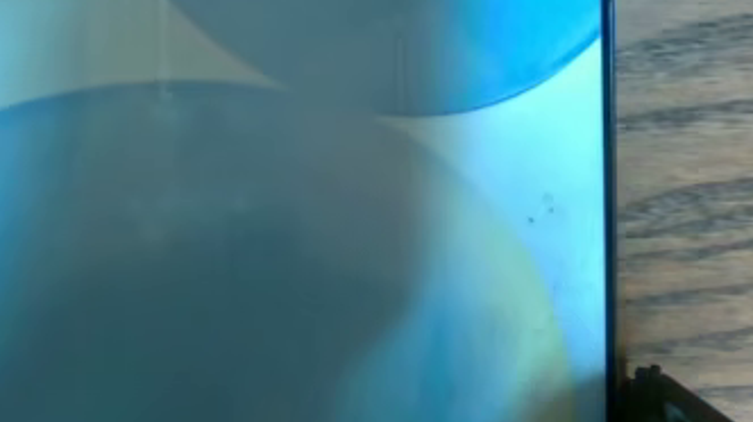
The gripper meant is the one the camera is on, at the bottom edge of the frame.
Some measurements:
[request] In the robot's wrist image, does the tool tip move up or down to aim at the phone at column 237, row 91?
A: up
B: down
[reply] A
